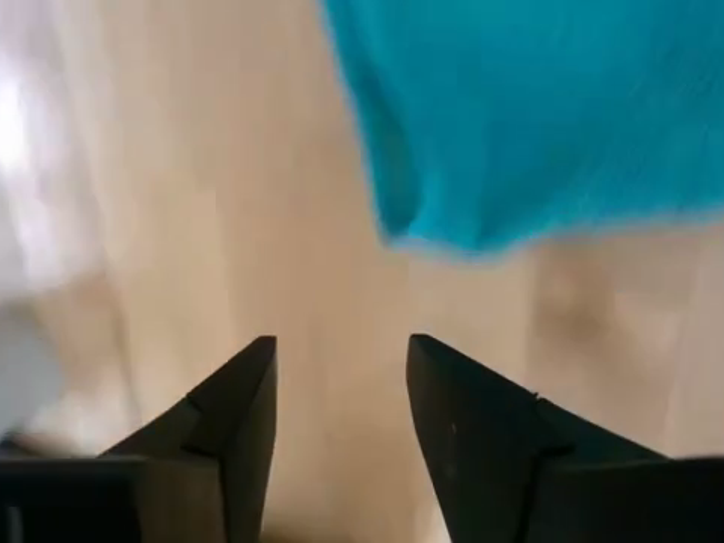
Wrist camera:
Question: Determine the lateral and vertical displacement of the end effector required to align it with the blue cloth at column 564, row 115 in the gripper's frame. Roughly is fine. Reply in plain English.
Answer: To center the blue cloth at column 564, row 115 on the tool axis, the gripper moves 7cm to the right and 5cm up.

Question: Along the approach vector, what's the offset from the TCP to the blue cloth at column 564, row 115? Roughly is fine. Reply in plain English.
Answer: 5cm ahead.

